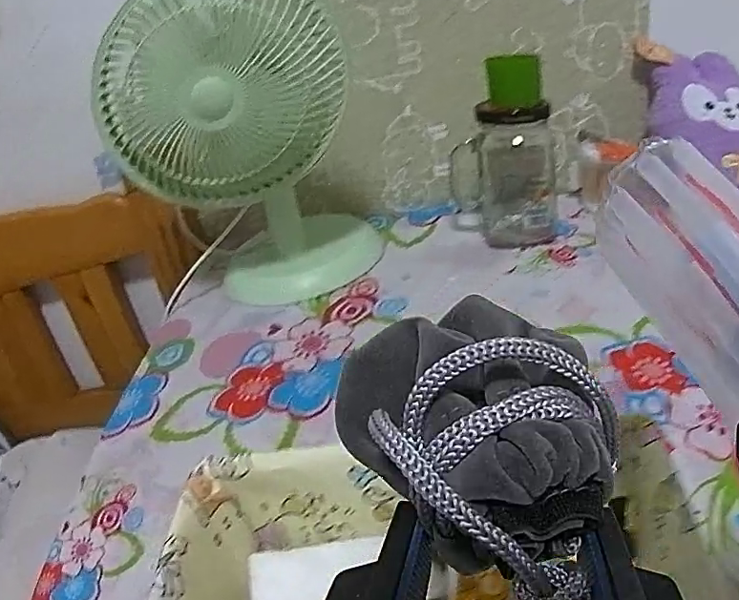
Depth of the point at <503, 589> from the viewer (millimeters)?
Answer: 194 mm.
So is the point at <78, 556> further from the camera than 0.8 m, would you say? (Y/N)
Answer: N.
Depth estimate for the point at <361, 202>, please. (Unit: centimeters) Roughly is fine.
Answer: 71 cm.
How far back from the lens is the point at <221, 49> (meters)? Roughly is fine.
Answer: 0.41 m.
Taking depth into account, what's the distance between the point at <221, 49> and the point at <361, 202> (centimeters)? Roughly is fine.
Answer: 33 cm.
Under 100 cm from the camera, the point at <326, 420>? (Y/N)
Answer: Y.
